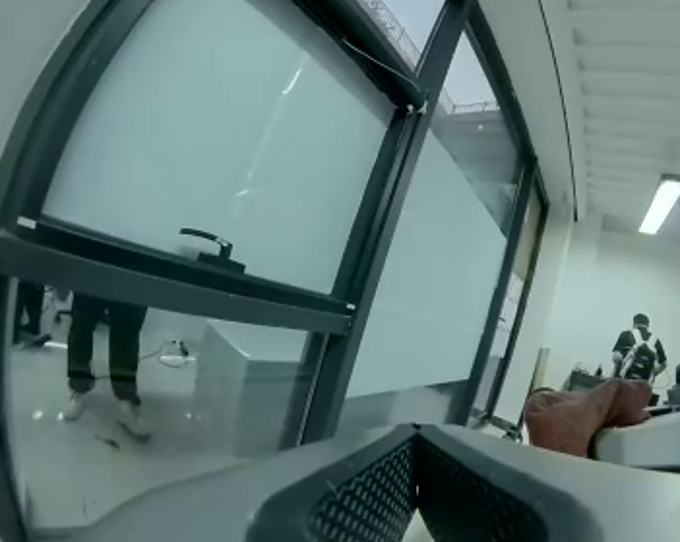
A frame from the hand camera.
point <256, 432> camera depth: 959mm
point <477, 388> camera depth: 2113mm
point <537, 59> camera depth: 1267mm
point <258, 473> camera depth: 70mm
point <429, 91> camera depth: 995mm
point <183, 82> camera depth: 590mm
